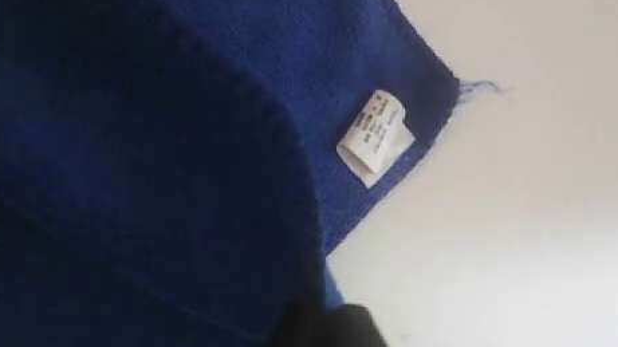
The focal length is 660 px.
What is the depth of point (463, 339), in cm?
21.1
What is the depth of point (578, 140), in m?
0.263
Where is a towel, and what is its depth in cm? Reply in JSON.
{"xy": [73, 182], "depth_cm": 15.0}
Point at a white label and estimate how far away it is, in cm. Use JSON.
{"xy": [376, 133], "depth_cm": 20.0}
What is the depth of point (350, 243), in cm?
19.5
